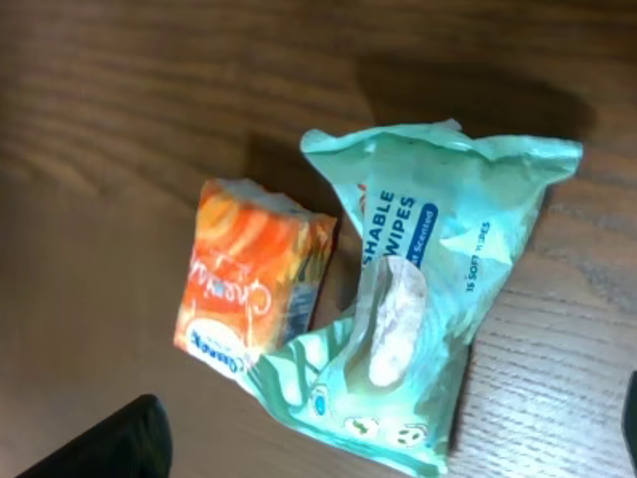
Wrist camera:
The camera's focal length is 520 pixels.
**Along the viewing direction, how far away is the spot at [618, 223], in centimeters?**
I'd estimate 14.9 cm.

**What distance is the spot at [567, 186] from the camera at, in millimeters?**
About 157 mm from the camera.

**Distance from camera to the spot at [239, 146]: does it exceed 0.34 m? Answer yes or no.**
no

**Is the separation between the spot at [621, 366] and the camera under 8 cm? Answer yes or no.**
no

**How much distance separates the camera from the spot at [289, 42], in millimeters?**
The spot at [289, 42] sits about 209 mm away.

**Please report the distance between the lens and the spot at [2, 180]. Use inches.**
It's roughly 13.3 in from the lens.

